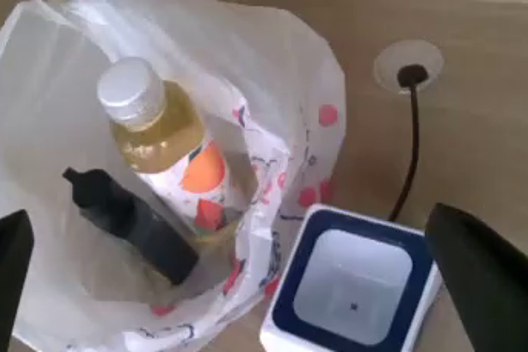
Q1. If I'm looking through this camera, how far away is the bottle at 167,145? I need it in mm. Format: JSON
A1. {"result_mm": 331}

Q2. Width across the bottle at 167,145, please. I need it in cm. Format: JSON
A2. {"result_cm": 5.6}

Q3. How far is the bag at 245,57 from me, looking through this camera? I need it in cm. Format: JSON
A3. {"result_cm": 36.3}

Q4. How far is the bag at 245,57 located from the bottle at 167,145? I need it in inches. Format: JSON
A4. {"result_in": 3.7}

